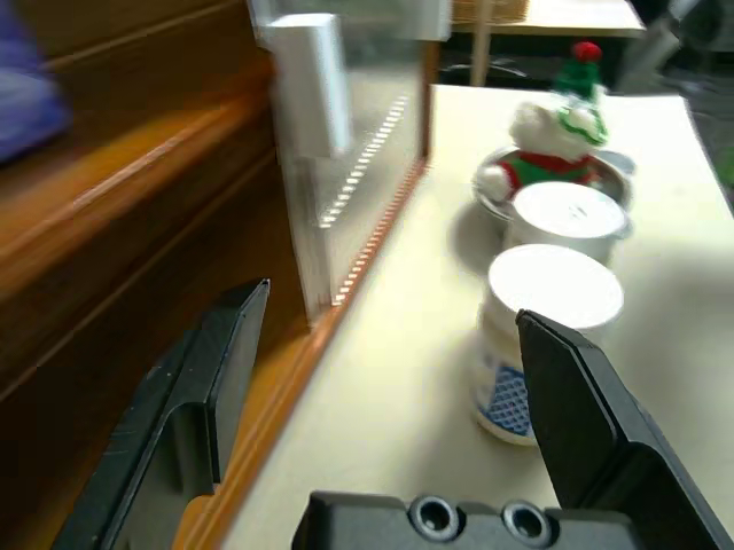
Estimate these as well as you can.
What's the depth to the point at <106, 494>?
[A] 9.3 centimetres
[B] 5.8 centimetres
B

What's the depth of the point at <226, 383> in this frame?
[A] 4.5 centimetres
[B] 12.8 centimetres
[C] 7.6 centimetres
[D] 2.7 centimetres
C

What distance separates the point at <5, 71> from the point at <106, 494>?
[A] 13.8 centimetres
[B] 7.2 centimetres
A

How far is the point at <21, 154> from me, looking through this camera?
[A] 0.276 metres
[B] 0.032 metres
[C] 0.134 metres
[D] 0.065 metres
C

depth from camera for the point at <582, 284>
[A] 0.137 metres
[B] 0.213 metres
B

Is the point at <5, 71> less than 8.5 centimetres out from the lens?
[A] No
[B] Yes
A

